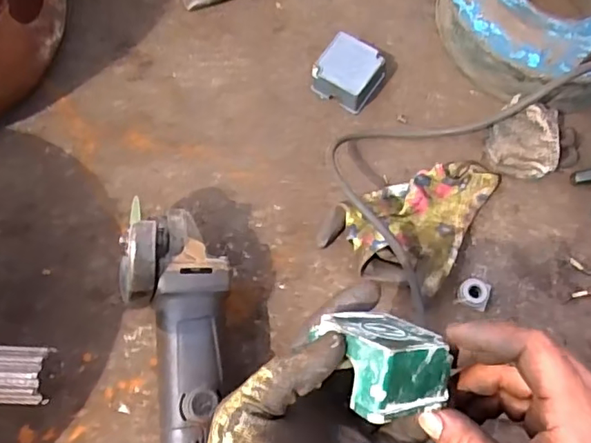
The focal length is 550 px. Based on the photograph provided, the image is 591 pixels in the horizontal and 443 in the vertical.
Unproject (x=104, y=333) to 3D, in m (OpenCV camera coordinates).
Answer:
(-0.181, 0.107, 0.535)

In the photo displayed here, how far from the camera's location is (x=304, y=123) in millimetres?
596

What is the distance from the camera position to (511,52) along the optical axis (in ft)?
1.760

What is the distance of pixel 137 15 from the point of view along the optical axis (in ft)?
2.182

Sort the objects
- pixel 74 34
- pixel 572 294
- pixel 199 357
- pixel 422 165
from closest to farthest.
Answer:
pixel 199 357 → pixel 572 294 → pixel 422 165 → pixel 74 34

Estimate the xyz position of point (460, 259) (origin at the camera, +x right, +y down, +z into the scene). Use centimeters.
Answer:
(16.3, 3.7, 53.8)

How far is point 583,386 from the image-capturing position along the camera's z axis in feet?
0.842

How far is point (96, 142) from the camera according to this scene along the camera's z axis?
0.606 meters

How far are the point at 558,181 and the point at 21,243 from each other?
0.557m

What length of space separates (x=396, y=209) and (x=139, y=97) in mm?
314

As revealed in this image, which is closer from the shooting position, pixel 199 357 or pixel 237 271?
pixel 199 357

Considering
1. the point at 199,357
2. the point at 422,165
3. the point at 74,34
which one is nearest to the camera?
the point at 199,357

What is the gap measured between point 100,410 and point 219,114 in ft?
1.053

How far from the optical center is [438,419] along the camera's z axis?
29.7 cm

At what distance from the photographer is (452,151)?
57.6 centimetres

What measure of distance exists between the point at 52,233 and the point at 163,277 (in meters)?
0.174

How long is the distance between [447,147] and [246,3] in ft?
0.968

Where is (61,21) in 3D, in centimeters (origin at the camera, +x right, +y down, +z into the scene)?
(-25.2, -21.6, 60.8)

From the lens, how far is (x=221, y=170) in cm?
59.0

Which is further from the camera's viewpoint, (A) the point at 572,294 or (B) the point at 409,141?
(B) the point at 409,141

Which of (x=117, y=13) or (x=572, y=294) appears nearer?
(x=572, y=294)

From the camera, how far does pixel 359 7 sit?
643 millimetres

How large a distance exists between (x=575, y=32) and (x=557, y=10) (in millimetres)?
93
